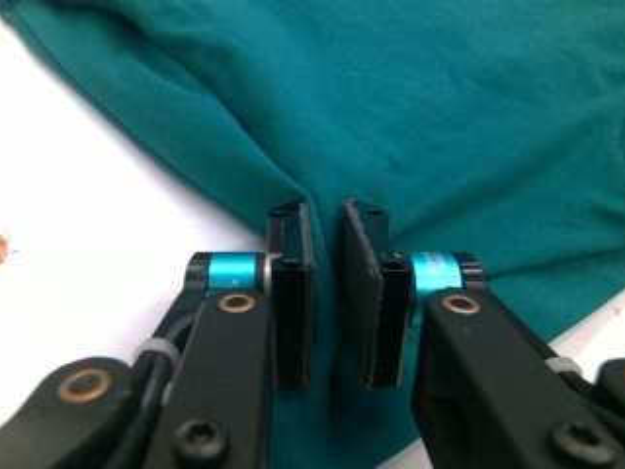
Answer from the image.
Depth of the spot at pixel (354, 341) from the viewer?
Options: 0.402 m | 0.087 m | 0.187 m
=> 0.087 m
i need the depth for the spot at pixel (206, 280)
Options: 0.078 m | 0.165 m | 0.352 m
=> 0.078 m
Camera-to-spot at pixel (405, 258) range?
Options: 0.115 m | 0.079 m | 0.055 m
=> 0.079 m
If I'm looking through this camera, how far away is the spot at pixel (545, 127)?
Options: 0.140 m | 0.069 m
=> 0.140 m
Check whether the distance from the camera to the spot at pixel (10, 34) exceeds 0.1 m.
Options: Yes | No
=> Yes
